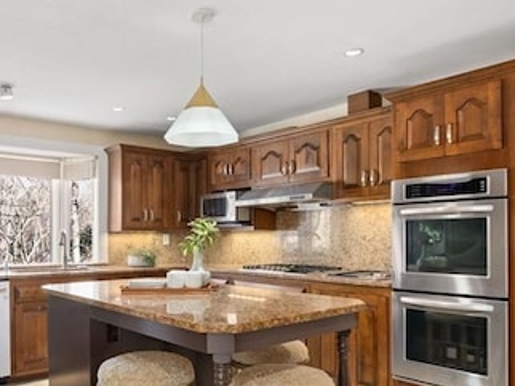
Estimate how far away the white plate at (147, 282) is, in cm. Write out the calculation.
Edge pixels: (127, 284), (166, 283)
Real size ≈ 21.8 cm
Size in pixels = √((166 − 127)² + (284 − 283)²) = 39 px
Focal length ≈ 500 px
Depth = focal length × real size / size in pixels = 500 × 21.8 / 39 = 279.5 cm
